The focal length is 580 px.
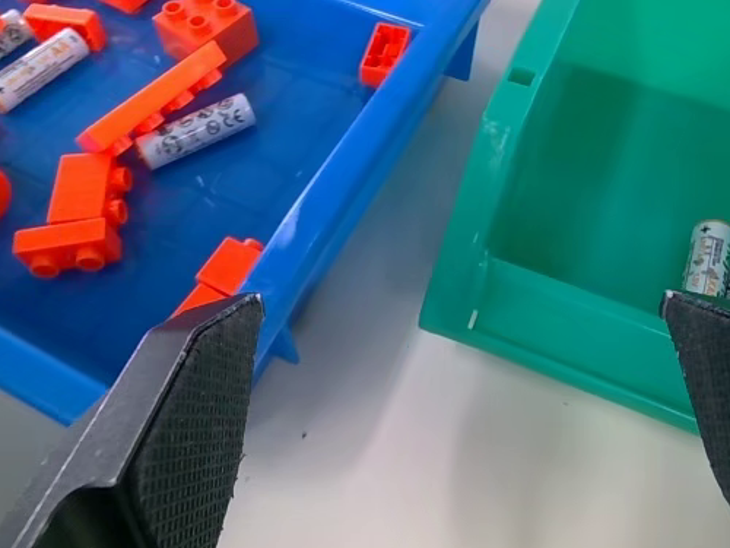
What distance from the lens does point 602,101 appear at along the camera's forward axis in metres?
0.26

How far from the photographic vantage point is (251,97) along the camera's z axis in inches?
10.27

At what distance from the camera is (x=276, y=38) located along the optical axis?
0.915 ft

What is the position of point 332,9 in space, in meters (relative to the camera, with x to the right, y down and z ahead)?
(-0.016, -0.132, 0.288)

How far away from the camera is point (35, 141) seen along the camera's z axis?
246 millimetres

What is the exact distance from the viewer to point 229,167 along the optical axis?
0.24 metres

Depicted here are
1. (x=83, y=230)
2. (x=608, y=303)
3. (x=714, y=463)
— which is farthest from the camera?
(x=83, y=230)

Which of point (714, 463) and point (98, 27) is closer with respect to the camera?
point (714, 463)

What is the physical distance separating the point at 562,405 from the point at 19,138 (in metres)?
0.24

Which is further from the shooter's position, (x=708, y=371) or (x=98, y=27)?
(x=98, y=27)

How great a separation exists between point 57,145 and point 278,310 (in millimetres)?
153

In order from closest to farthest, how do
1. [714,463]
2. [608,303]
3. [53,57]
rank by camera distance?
[714,463] → [608,303] → [53,57]

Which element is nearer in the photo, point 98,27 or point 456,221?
point 456,221

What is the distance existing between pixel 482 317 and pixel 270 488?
84 millimetres

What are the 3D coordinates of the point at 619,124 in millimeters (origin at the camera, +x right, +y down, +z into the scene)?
(115, -67, 256)

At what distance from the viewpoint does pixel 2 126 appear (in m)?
0.25

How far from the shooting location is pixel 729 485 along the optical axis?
8.1 cm

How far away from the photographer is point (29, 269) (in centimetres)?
21.2

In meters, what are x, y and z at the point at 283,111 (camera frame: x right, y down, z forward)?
(-0.036, -0.072, 0.257)

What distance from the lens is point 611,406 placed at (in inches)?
7.48

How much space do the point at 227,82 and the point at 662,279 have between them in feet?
0.67

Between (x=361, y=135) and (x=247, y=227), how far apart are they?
7.5 centimetres

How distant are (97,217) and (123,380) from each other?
0.522ft
